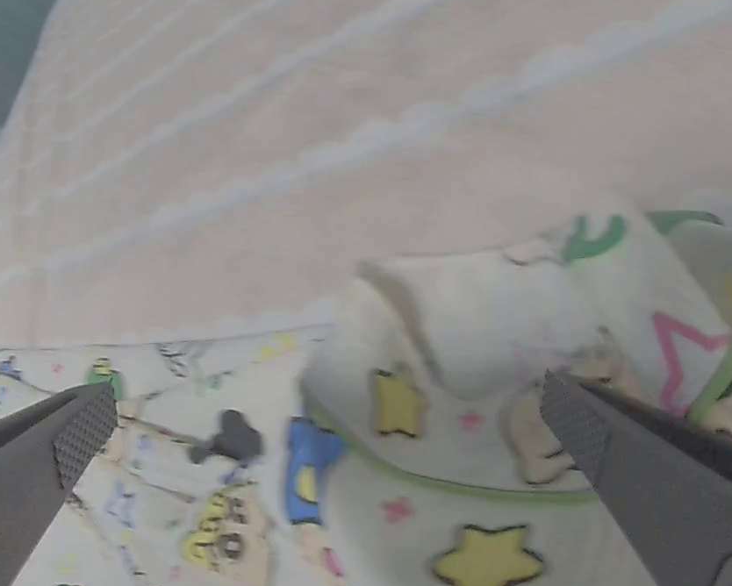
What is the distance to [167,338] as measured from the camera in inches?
9.40

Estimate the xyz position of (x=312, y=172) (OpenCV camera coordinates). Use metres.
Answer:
(-0.025, -0.057, 0.211)

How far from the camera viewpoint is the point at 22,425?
0.07m

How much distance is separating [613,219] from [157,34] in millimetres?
425

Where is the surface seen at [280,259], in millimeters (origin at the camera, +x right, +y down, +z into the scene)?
(-39, -15, 209)

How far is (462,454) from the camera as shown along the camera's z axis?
128mm

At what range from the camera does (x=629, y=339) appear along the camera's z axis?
119 mm

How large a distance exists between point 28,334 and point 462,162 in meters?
0.37

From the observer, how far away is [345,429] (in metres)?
0.12

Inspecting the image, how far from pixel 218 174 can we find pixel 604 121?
0.20m

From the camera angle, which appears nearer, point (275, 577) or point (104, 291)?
point (275, 577)

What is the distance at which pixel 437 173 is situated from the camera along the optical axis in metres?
0.18

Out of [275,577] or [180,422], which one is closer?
[275,577]

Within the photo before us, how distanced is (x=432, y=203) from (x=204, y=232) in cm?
13.1

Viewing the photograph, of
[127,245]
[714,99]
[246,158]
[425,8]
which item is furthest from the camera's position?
[127,245]

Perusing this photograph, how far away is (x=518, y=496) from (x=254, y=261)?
0.15 meters

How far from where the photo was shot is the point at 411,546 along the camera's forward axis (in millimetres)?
103

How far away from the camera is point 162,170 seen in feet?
0.93

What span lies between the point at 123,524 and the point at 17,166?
1.732ft

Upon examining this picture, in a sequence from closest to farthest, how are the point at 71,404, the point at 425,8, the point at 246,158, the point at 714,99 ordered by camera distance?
1. the point at 71,404
2. the point at 714,99
3. the point at 425,8
4. the point at 246,158

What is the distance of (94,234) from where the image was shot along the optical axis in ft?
1.02

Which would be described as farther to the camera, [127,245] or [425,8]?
[127,245]

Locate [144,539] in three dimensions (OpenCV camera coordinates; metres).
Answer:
(-0.093, 0.115, 0.185)
